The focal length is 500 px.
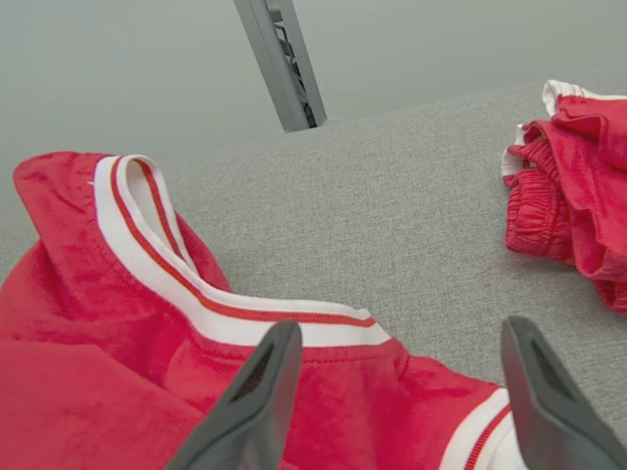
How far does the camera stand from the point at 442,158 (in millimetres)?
324

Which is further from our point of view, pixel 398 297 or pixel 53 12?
pixel 53 12

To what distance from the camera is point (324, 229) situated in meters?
0.29

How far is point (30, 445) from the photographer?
0.471 ft

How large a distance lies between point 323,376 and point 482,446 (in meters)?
0.06

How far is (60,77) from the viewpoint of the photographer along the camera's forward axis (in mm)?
713

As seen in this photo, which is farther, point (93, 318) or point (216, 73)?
point (216, 73)

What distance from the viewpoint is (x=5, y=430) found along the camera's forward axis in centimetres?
14.9

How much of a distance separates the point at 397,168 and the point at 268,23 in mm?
418

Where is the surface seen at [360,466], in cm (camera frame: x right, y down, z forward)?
(1.3, 6.9, 14.2)

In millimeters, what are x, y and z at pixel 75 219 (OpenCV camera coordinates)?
(-92, -5, 213)

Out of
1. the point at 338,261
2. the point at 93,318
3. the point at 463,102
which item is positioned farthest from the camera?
the point at 463,102

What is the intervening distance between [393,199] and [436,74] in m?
0.45

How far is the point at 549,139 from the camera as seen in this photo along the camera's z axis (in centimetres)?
21.1

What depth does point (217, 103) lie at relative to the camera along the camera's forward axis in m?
0.72

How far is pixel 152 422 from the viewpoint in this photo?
14.2cm

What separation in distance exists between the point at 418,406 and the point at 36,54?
70.8 centimetres

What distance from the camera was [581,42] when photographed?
64.3 cm

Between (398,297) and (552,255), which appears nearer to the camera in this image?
(552,255)

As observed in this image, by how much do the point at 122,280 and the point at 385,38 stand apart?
56.8 centimetres

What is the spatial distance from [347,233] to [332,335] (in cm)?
12.8

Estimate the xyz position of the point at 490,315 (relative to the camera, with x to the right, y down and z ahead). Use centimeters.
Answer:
(7.7, 3.5, 20.5)

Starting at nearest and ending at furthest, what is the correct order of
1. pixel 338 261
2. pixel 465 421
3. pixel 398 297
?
pixel 465 421
pixel 398 297
pixel 338 261
